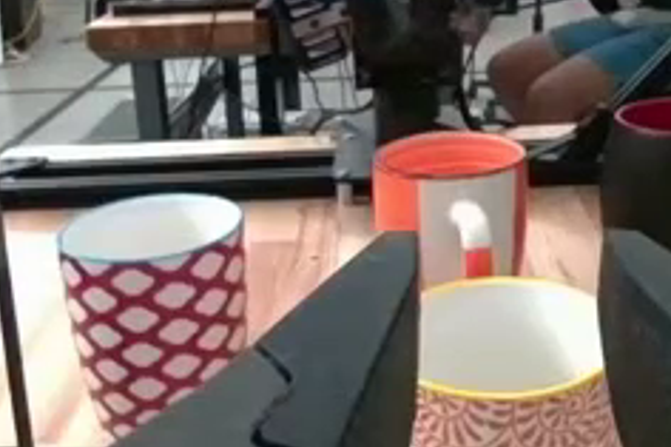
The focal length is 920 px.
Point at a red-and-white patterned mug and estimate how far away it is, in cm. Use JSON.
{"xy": [137, 288], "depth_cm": 38.7}
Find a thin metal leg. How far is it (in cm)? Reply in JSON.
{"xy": [18, 391], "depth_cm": 35.0}
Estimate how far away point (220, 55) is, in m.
1.769
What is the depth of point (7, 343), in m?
0.345
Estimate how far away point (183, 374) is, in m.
0.405
